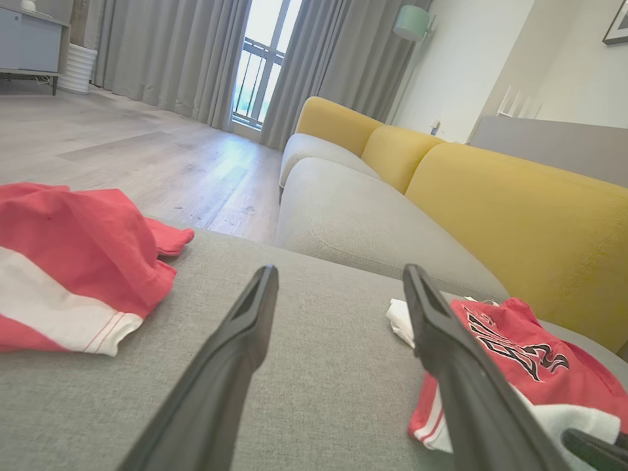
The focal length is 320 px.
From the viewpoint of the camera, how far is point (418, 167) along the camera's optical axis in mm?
1647

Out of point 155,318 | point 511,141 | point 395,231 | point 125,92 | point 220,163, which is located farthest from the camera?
point 125,92

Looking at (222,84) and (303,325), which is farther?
(222,84)

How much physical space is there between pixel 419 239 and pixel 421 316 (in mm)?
758

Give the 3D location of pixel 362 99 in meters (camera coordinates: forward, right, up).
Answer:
(3.514, 0.530, 1.490)

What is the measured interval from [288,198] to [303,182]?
75mm

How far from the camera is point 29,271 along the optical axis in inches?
8.45

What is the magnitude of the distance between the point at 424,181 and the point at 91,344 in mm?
1535

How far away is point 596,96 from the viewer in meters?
1.373

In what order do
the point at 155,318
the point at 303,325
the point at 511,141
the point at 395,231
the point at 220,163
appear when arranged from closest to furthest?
the point at 155,318 < the point at 303,325 < the point at 395,231 < the point at 511,141 < the point at 220,163

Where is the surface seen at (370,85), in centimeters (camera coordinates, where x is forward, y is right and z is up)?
(347.1, 61.5, 162.3)

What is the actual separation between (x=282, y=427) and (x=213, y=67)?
148.39 inches

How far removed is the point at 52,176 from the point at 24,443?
1.416 m

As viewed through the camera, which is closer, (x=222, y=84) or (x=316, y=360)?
(x=316, y=360)

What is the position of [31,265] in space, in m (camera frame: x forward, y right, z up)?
(0.217, -0.186, -0.020)

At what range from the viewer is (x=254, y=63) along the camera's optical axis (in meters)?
3.500

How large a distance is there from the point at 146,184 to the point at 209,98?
2.329m

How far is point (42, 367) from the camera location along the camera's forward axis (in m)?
0.187

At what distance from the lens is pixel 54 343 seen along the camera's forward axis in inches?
7.51

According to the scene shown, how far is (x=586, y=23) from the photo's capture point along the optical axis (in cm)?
153.8

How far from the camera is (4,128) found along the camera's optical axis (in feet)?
4.938

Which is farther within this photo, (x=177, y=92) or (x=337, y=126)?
(x=177, y=92)

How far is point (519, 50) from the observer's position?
1.663 m
